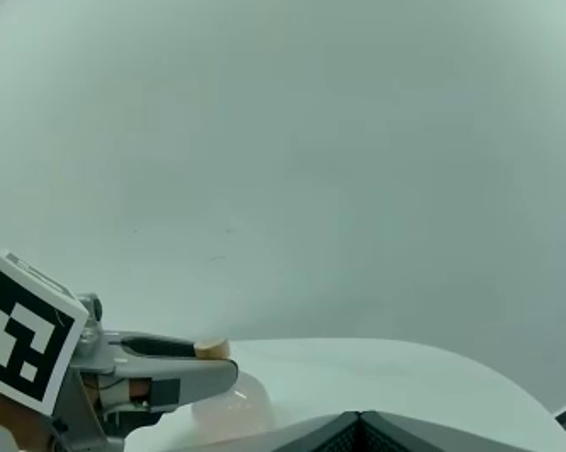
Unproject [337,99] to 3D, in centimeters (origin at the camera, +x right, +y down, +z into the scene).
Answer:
(10.3, -27.5, 54.5)

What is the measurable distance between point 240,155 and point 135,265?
0.308m

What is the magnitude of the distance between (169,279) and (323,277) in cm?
31.7

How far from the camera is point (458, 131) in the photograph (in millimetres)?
529

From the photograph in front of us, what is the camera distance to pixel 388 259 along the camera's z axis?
1.686ft

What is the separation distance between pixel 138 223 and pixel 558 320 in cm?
118.5

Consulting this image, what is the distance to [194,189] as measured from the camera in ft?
1.775

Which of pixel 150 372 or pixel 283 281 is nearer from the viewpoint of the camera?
pixel 150 372

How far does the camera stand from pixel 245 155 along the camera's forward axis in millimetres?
542

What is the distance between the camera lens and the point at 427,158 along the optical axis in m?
0.527

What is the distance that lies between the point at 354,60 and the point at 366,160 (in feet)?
0.797

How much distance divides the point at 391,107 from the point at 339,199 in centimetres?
24.6

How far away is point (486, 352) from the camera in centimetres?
48.3

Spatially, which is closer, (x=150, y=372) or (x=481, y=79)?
(x=150, y=372)

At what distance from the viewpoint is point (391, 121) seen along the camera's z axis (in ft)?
1.761

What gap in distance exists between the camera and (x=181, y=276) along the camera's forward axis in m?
0.531

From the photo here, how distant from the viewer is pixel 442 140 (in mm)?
529

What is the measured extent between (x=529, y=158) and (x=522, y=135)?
0.070 m

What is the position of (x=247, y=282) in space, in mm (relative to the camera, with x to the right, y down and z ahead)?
(-74, 111, 523)

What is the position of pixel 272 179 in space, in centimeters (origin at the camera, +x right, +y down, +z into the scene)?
(-2.1, -9.2, 53.5)

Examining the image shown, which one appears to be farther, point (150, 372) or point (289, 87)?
point (289, 87)
